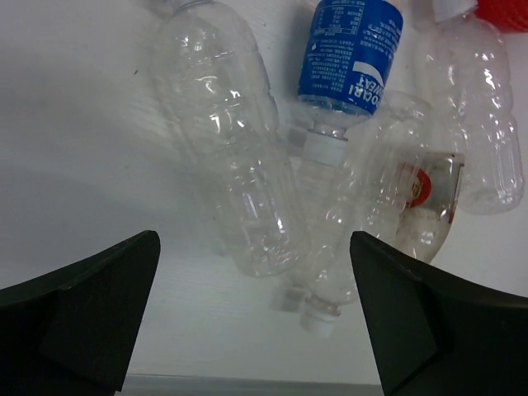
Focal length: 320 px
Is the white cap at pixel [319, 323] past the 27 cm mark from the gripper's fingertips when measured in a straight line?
no

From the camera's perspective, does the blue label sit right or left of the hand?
right

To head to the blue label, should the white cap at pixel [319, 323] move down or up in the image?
up

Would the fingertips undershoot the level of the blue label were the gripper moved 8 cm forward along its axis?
yes

